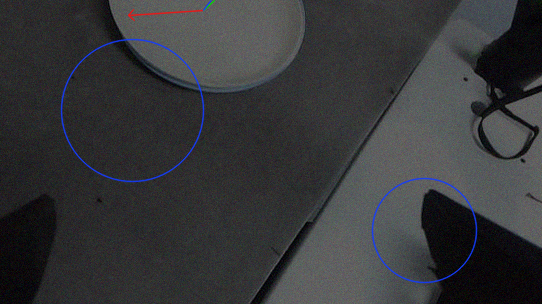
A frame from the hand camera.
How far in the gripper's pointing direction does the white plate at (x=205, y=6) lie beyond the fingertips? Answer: About 43.1 centimetres
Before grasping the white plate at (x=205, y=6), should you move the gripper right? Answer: No
